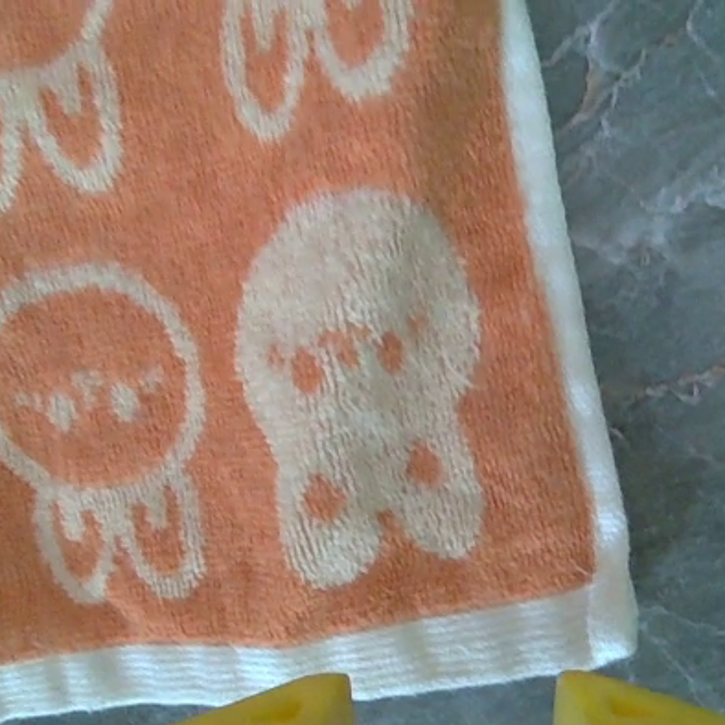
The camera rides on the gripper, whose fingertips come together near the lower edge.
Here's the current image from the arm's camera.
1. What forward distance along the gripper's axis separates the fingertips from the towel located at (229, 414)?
5.3cm
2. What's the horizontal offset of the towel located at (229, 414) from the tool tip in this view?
left by 4.2cm
